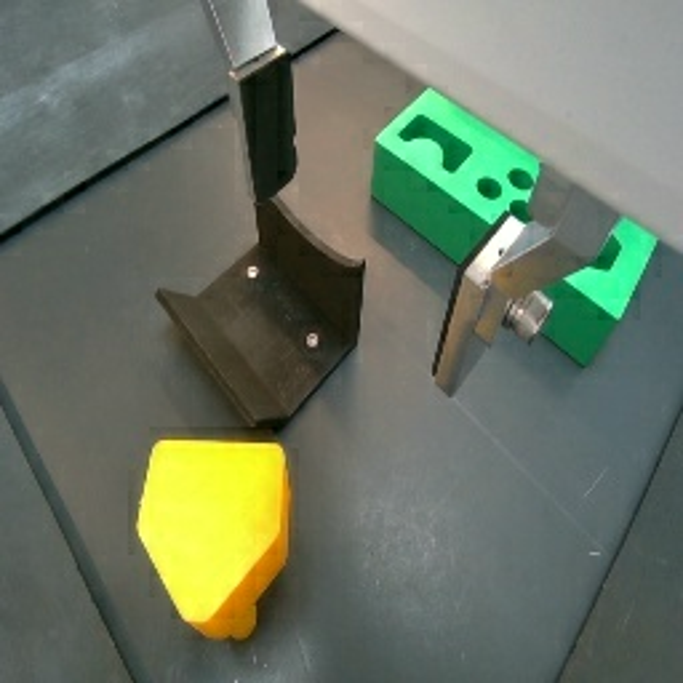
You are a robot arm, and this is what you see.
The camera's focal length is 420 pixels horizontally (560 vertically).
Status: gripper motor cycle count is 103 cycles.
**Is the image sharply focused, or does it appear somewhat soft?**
The image appears somewhat soft, with limited fine detail.

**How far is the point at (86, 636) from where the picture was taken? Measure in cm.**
Roughly 23.4 centimetres

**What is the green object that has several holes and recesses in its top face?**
It is a rectangular block with round holes and shaped cutouts.

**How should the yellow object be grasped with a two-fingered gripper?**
By its opposite sides, gently but firmly.

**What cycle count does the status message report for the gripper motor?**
The status message reports a count of 103 cycles.

